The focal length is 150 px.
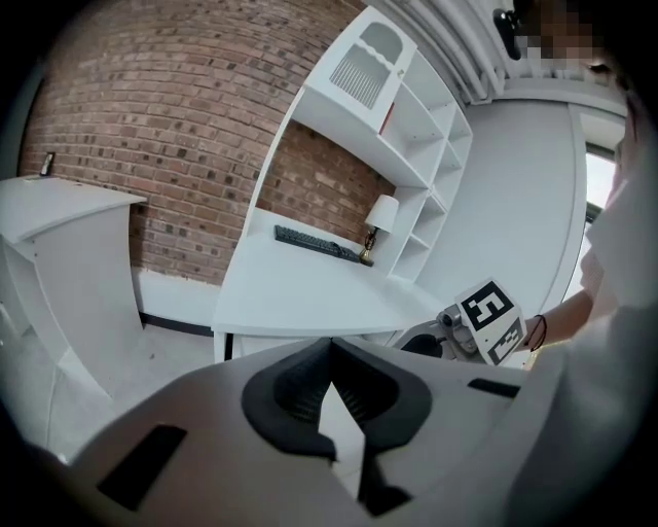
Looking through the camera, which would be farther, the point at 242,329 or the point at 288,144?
the point at 288,144

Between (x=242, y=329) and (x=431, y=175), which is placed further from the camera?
(x=431, y=175)

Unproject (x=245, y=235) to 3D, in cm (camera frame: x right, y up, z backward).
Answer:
(-26.7, 9.2, -45.4)

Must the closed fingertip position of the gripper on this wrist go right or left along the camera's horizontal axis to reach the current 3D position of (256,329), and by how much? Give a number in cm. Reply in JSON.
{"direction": "left", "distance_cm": 10.2}

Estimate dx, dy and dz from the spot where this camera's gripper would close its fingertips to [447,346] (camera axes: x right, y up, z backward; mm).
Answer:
(152, -58, -57)

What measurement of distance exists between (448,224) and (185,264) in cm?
181.6

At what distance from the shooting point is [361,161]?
0.78 meters

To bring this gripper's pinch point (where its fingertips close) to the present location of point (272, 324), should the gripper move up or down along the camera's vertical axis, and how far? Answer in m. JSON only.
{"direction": "down", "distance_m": 0.028}

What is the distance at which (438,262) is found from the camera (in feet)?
3.69

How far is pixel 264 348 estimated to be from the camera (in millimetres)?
314

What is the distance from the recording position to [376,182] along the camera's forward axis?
0.88 meters

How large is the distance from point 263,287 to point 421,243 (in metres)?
0.89

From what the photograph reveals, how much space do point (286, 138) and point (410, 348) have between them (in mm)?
878

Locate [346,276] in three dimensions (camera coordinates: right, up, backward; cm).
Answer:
(6.0, -4.2, -52.9)

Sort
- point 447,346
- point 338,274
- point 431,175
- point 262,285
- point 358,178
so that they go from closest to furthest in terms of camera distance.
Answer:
point 447,346, point 262,285, point 338,274, point 431,175, point 358,178

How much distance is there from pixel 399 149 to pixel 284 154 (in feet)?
2.16

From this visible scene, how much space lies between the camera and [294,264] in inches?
17.25

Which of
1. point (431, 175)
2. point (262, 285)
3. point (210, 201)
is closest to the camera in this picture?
point (262, 285)

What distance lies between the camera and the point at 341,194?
82.8 centimetres

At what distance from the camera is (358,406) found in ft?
0.24

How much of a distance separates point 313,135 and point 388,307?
2.694 feet

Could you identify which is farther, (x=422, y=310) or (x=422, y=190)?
(x=422, y=190)

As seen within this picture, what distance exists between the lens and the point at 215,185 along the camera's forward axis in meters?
0.57

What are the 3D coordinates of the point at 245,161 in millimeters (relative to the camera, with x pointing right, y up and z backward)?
(-381, 466, -577)

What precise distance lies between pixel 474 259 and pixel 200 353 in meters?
1.97

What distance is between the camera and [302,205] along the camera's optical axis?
0.77m

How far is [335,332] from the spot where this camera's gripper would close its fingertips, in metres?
0.15
